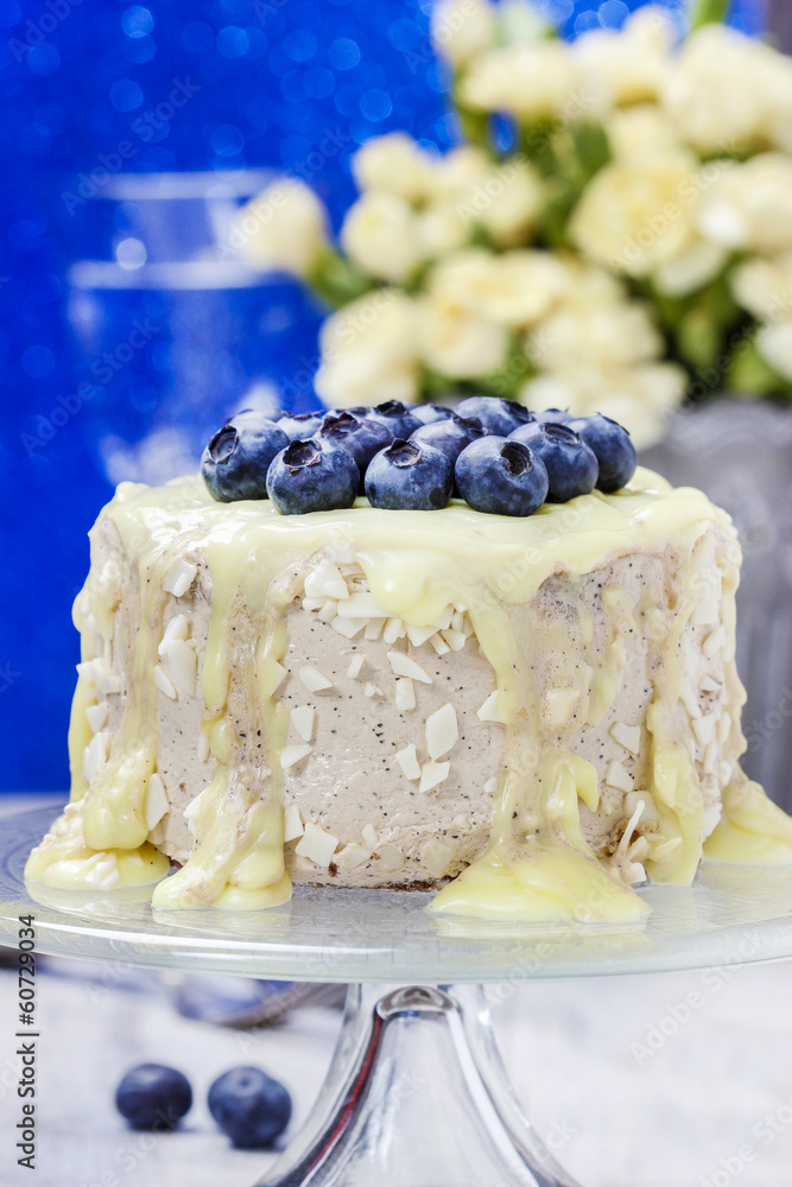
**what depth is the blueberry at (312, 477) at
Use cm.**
36.1 centimeters

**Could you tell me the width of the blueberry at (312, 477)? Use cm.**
1.7 centimeters

